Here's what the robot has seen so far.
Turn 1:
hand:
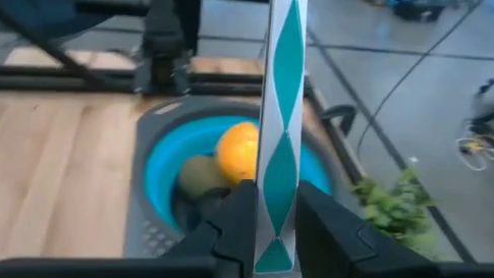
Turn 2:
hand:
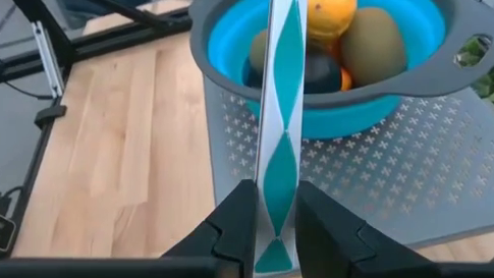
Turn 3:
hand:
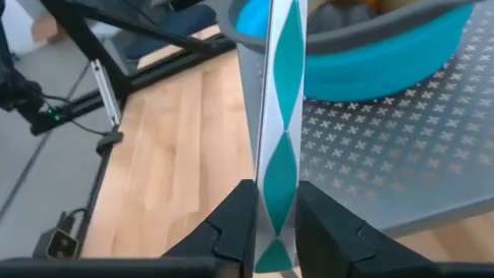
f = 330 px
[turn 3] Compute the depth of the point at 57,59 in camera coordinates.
4.31 meters
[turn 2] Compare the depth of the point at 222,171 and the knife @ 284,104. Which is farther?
the point at 222,171
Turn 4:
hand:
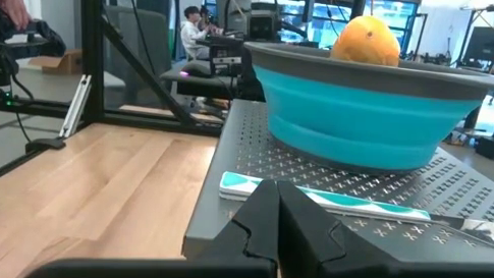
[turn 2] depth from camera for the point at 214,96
0.33 meters
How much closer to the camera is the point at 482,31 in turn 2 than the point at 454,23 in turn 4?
4.53 meters
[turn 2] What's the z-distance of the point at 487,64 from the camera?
0.18 meters
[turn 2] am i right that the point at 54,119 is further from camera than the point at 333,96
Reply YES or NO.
YES
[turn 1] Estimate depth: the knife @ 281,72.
0.10 meters
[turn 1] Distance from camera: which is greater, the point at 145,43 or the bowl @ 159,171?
the point at 145,43
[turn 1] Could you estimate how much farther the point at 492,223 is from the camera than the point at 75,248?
1.34 meters
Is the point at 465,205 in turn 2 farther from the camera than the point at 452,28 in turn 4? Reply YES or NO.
NO
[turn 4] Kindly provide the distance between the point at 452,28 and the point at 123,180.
5.57 meters
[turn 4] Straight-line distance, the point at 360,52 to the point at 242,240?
0.22 meters
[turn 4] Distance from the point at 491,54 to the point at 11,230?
4.97 meters
